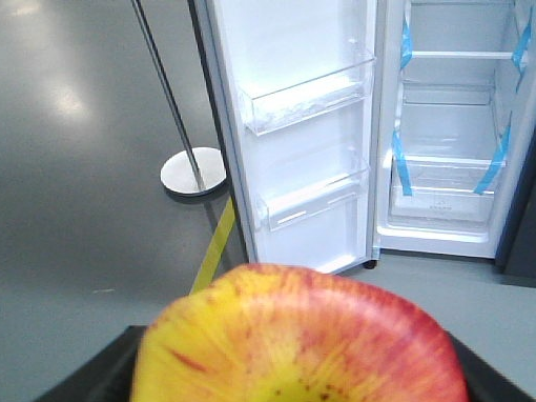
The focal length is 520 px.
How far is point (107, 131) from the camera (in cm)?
232.0
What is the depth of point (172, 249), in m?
1.759
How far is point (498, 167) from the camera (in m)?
1.373
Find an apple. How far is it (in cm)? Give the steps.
Position in the image: (299, 378)
Edges: (132, 384), (465, 384)
Span in pixels = 465 - 132 = 333 px
Physical span ~ 5.7 cm
Depth = focal length * physical span / span in pixels = 520 * 5.7 / 333 = 8.9 cm
